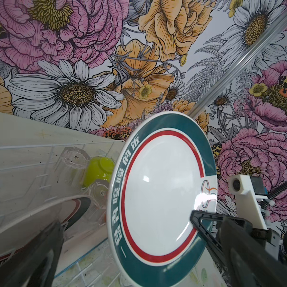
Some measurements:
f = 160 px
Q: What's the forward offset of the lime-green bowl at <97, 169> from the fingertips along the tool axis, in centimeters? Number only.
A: 30.2
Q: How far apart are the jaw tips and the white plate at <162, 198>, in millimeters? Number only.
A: 127
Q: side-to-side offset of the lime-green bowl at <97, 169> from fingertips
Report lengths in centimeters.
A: 11.9 left
